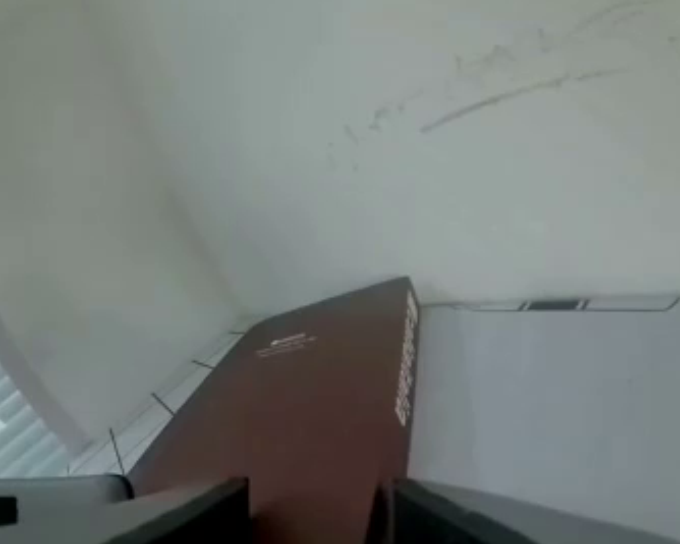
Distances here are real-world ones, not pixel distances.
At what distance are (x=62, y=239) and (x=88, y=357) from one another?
0.469ft

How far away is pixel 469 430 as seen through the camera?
4.66 inches

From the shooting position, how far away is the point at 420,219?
0.22 m

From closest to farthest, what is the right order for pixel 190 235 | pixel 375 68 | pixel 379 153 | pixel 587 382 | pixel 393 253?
pixel 587 382, pixel 375 68, pixel 379 153, pixel 393 253, pixel 190 235

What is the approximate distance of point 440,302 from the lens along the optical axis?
9.33 inches

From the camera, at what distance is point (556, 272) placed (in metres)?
0.17

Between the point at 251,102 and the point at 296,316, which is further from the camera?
the point at 251,102

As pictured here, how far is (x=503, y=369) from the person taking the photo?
0.14 metres

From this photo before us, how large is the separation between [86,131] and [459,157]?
1.417 ft

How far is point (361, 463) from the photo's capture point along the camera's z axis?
3.66 inches

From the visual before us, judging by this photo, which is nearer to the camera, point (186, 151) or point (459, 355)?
point (459, 355)

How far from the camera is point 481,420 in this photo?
0.12 meters

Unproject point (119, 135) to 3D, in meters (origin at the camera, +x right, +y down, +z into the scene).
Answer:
(-0.287, -0.195, 0.351)

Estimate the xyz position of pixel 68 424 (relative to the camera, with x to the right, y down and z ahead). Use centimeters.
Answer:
(-30.9, 15.9, 24.4)

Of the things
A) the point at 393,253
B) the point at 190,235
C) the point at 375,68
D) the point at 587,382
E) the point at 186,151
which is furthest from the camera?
the point at 190,235

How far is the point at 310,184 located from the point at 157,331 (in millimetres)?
265

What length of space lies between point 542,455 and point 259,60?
1.011 feet

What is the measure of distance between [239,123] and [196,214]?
6.30 inches

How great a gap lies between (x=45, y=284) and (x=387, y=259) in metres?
0.37

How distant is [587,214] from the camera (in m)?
0.15

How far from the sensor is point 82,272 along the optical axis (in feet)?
0.97

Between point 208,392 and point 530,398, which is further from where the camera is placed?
point 208,392

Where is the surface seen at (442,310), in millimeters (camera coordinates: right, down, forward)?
(76, 27, 221)
